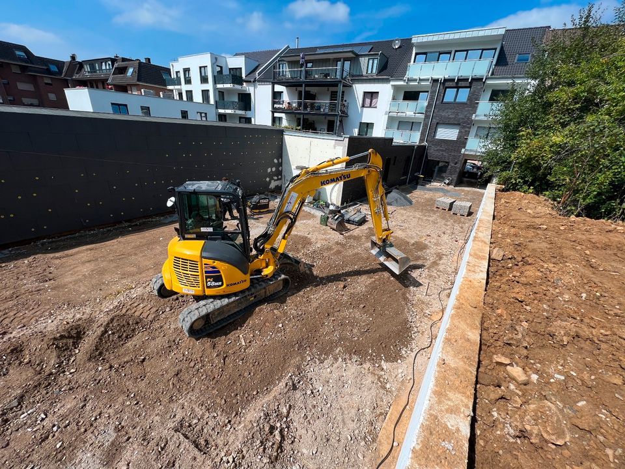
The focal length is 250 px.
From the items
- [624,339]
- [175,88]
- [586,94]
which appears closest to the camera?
[624,339]

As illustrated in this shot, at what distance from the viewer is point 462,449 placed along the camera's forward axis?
2260mm

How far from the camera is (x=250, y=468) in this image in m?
3.10

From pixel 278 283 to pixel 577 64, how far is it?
62.4 feet

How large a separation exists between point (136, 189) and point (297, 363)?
9412 mm

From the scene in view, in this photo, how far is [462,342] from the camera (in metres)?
3.42

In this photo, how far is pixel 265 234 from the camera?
5.83 metres

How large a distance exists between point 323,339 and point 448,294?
12.3ft

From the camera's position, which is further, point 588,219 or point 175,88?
point 175,88

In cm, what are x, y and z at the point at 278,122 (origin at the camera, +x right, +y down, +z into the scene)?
(-358, -1176, 2608)

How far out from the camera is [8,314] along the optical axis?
16.3ft

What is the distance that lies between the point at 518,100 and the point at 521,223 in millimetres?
12204

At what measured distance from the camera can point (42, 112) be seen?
25.1ft

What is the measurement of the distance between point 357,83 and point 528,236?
68.2ft

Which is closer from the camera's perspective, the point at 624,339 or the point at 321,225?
the point at 624,339

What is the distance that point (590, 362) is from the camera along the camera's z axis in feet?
9.96

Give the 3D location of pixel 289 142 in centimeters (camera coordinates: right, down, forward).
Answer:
(-136, -539, 1466)

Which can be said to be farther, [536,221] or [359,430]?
[536,221]

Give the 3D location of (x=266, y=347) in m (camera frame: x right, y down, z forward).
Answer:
(-0.86, 2.12, 4.66)

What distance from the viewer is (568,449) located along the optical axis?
227cm

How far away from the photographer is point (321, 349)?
15.8 feet

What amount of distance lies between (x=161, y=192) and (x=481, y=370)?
38.5ft

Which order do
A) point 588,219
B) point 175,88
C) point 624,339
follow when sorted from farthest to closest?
point 175,88 > point 588,219 > point 624,339
